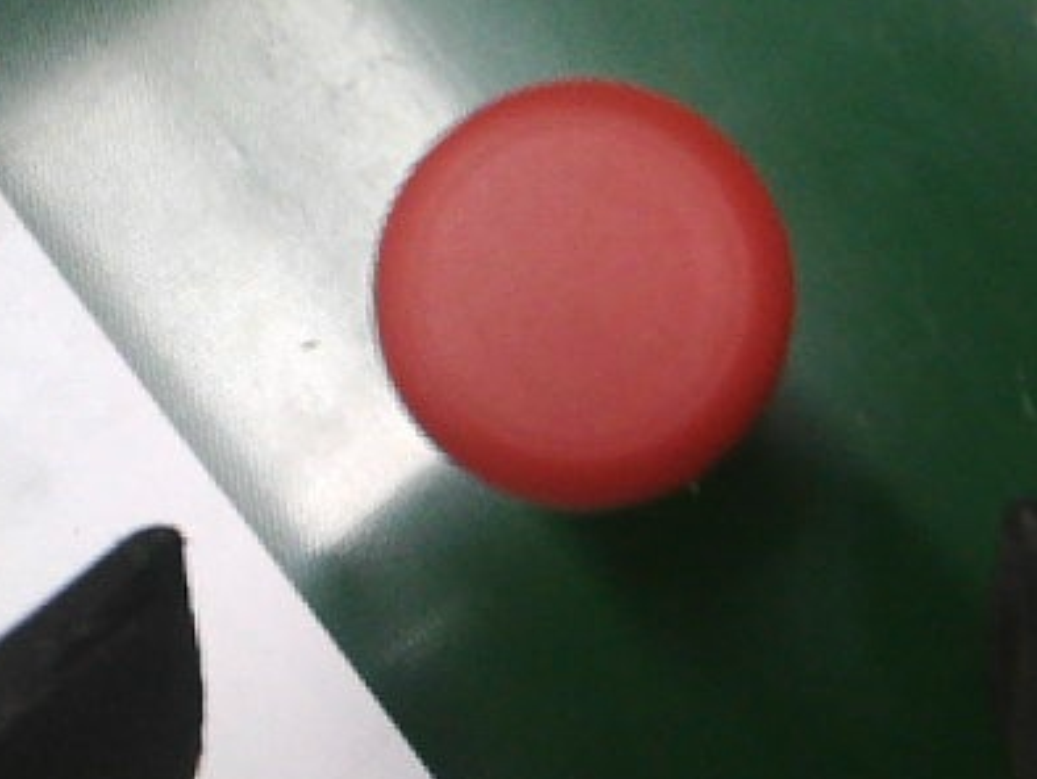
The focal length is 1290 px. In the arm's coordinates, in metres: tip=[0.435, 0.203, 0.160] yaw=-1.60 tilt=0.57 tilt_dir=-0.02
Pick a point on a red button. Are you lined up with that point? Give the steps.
Red button: pixel (585, 290)
Going straight down, the gripper lands at: (619, 591)
Gap right in the image ≈ -0.003 m
Gap up in the image ≈ 0.026 m
Image right, in the arm's axes = (cos(yaw), sin(yaw)) = (cos(-1.60), sin(-1.60)) = (-0.029, -1.000)
Image up, in the arm's axes = (-sin(yaw), cos(yaw)) = (1.000, -0.029)
Move = gap right · image right + gap up · image up = -0.003 · (-0.029, -1.000) + 0.026 · (1.000, -0.029) = (0.026, 0.002) m
New position = tip + move = (0.435, 0.203) + (0.026, 0.002) = (0.461, 0.205) m
Distance to move = √(0.026² + 0.002²) = 0.026 m
Lined up (within 0.02 m)? 0.026 ≥ 0.02, so no
